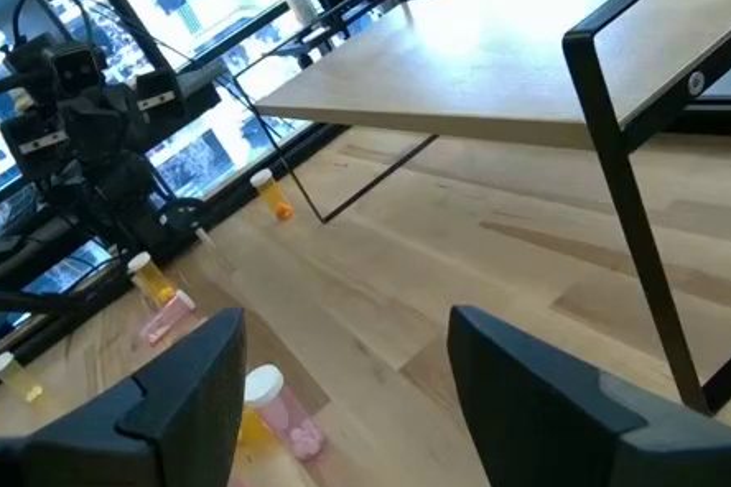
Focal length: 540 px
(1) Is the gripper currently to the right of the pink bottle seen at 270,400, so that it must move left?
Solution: yes
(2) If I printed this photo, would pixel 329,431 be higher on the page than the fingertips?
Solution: no
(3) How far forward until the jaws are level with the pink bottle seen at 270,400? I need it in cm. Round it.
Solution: 15 cm
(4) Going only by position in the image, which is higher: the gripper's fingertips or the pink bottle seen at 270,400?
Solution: the gripper's fingertips
